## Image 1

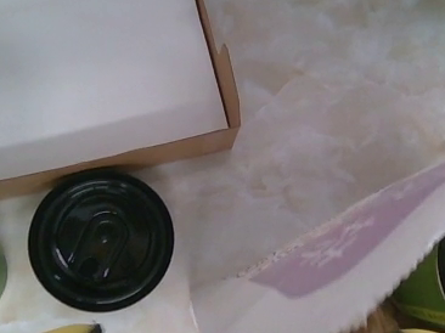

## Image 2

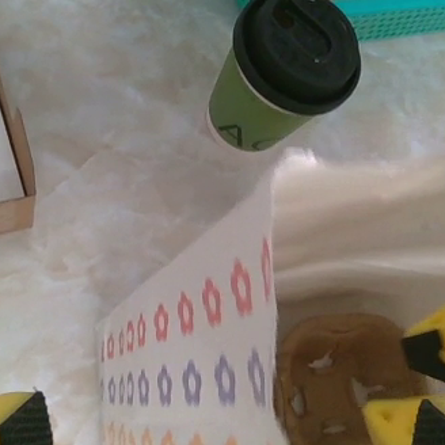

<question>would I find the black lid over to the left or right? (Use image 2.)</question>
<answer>right</answer>
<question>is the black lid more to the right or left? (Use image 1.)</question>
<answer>left</answer>
